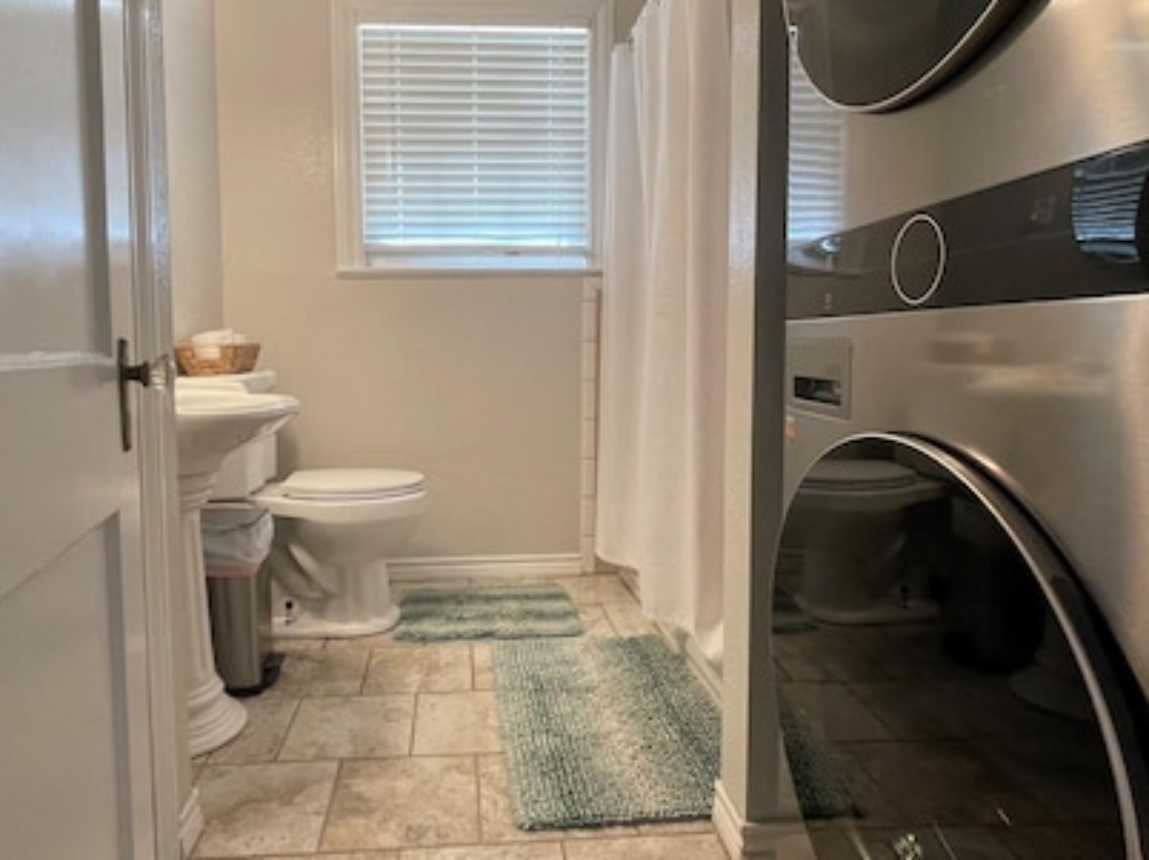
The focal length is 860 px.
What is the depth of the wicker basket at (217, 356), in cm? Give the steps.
Opposite edges: (174, 359), (258, 357)
Actual size ≈ 22.9 cm
Size in the image = √((258 − 174)² + (359 − 357)²) = 84 px
Distance from the camera = focal length × actual size / size in the image = 860 × 22.9 / 84 = 234.5 cm
